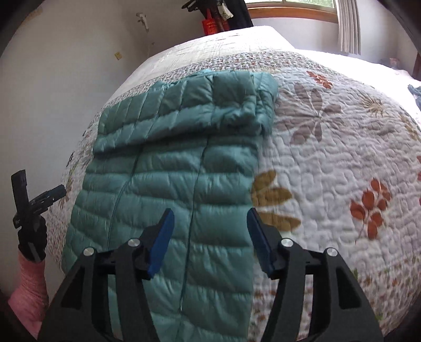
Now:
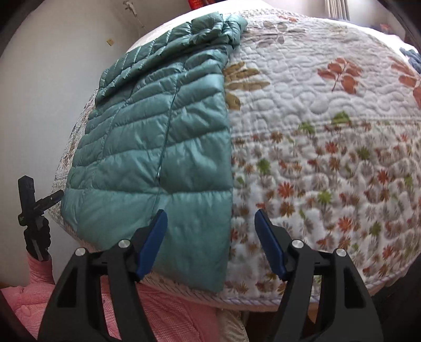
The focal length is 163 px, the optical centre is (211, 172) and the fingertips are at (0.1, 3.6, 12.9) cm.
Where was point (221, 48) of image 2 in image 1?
[251, 146]
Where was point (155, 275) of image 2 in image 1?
out of view
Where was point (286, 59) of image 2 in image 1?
[322, 175]
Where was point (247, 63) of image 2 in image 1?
[279, 174]
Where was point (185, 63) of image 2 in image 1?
[203, 156]
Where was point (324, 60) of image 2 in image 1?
[360, 182]
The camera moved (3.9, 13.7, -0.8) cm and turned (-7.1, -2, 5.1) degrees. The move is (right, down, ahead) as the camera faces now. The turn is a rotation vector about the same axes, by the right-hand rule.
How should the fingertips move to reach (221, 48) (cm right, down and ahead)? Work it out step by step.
In image 1: (251, 146)
Lens distortion: too large to triangulate
Estimated depth ≈ 20.8 cm
Right of the camera ≈ 1.7 cm
Down from the camera ≈ -20.3 cm
From the fingertips = (right, down, depth) - fingertips = (1.7, -20.3, 20.8) - (0.1, 3.6, 12.9) = (1.6, -23.9, 7.9) cm
Between the fingers? no
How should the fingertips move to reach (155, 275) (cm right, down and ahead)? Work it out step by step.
In image 1: out of view, so can't triangulate
Estimated depth ≈ 13.5 cm
Right of the camera ≈ -5.7 cm
Down from the camera ≈ 10.6 cm
From the fingertips = (right, down, depth) - fingertips = (-5.7, 10.6, 13.5) - (0.1, 3.6, 12.9) = (-5.8, 7.0, 0.6) cm
Between the fingers? no
